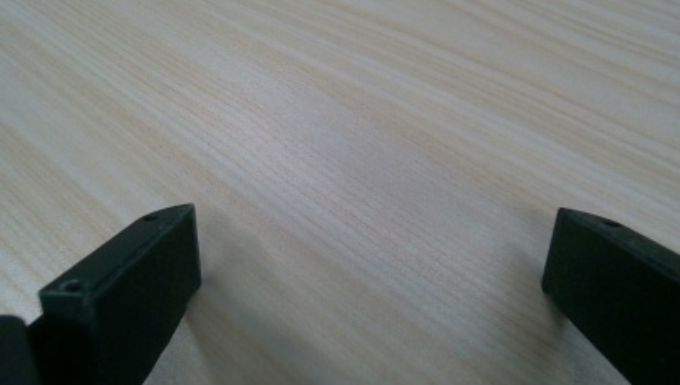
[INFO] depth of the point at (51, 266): 10 cm
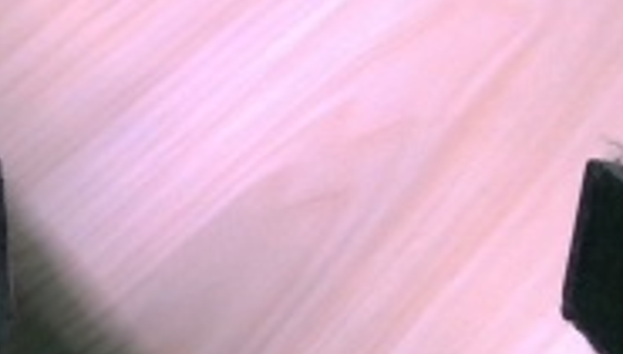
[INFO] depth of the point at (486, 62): 30 cm
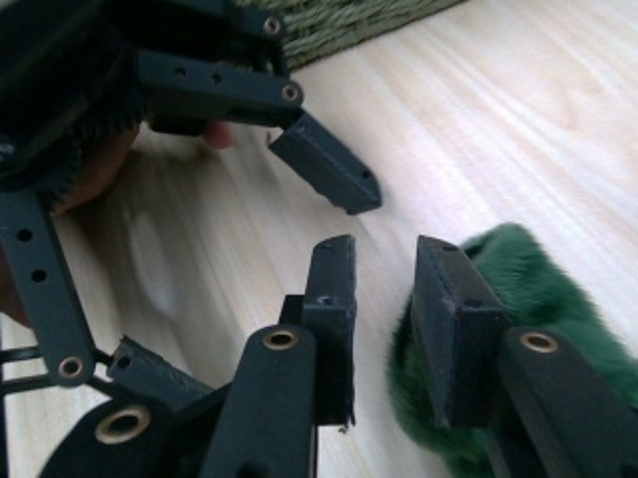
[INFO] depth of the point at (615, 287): 14 cm
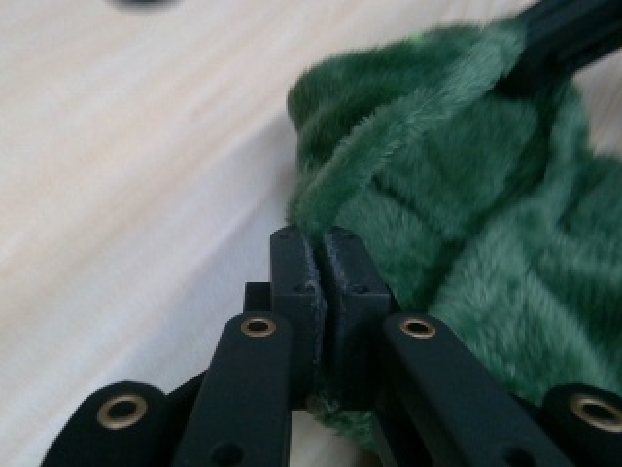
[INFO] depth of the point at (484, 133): 15 cm
